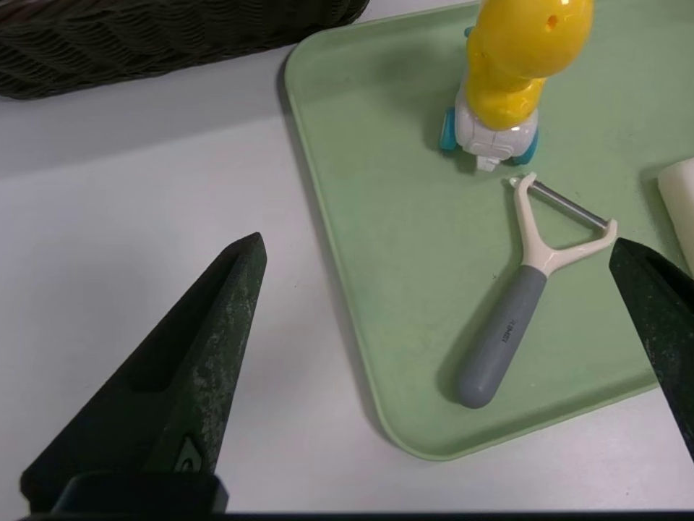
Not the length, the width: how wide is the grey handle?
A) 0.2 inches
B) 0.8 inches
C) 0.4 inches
B
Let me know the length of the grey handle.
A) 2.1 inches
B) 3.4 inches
B
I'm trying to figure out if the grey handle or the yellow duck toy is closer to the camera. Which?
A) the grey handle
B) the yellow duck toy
B
